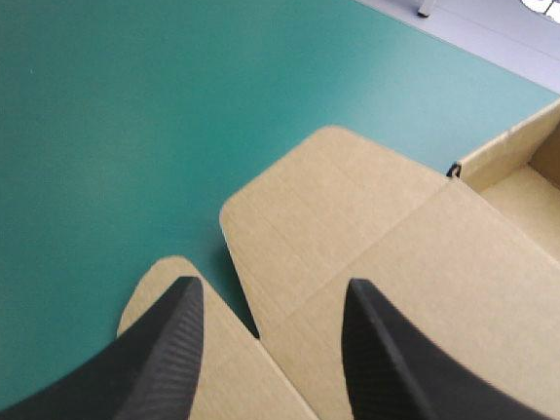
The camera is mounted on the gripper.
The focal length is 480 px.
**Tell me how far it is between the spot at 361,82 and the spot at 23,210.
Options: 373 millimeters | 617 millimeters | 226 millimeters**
373 millimeters

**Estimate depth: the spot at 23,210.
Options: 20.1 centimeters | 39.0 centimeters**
39.0 centimeters

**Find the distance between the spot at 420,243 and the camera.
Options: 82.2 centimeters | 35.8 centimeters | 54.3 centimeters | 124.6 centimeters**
35.8 centimeters

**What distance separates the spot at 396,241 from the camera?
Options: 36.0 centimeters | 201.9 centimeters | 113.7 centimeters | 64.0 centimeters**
36.0 centimeters

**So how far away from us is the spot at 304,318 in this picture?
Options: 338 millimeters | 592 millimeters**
338 millimeters

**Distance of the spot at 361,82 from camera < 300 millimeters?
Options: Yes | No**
No

